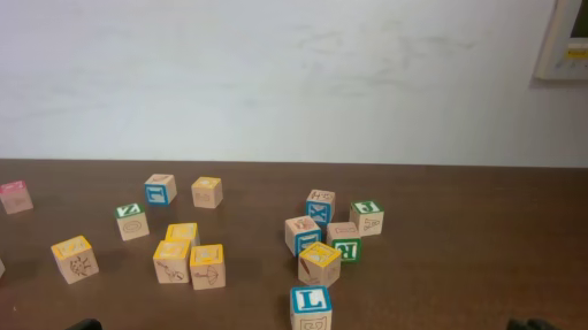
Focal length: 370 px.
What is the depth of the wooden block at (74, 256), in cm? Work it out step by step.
Real span ≈ 4.2 cm
Edge pixels: (68, 240), (83, 278)
Span in the image = sqrt((83 - 68)^2 + (278 - 240)^2) = 41 px
Distance = focal length * real span / span in the image = 370 * 4.2 / 41 = 37.9 cm
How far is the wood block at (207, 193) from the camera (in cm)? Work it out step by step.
Real span ≈ 4.0 cm
Edge pixels: (207, 177), (207, 207)
Span in the image = 207 - 177 = 30 px
Distance = focal length * real span / span in the image = 370 * 4.0 / 30 = 49.3 cm
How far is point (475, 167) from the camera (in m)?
0.61
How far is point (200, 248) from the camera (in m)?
0.37
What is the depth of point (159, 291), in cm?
35.9
